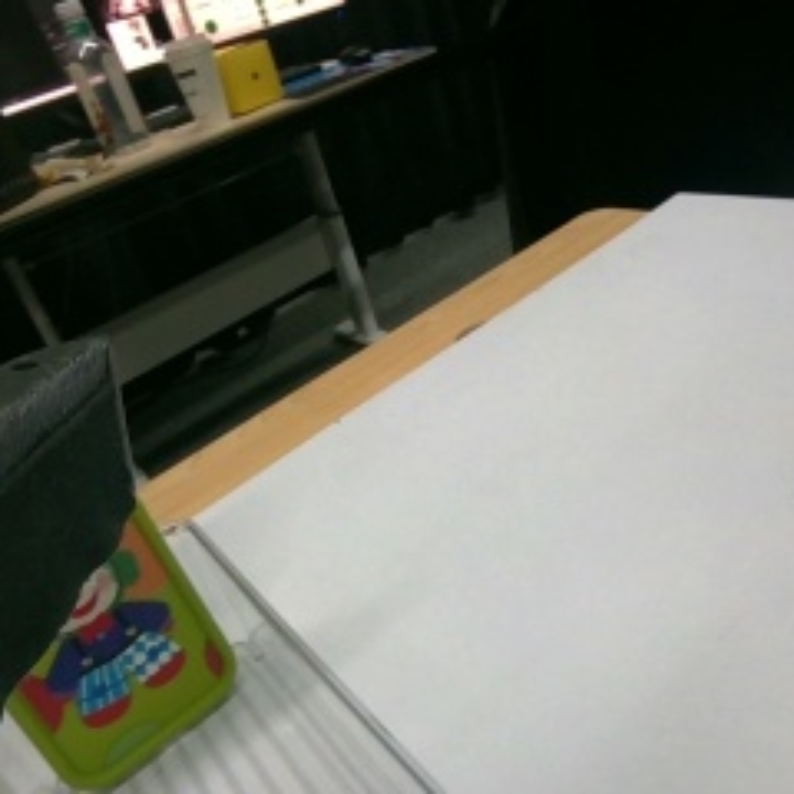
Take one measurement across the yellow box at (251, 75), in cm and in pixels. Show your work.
Actual span ≈ 10.2 cm
Edge pixels: (222, 83), (276, 69)
Span in the image = √((276 − 222)² + (83 − 69)²) = 56 px
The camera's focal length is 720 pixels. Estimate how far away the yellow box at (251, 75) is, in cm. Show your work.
Distance from the camera = focal length × actual span / span in the image = 720 × 10.2 / 56 = 131.1 cm
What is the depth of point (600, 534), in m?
0.33
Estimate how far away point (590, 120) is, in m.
1.37
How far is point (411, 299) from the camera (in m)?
2.15
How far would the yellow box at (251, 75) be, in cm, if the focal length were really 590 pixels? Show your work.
Distance from the camera = focal length × actual span / span in the image = 590 × 10.2 / 56 = 107.5 cm
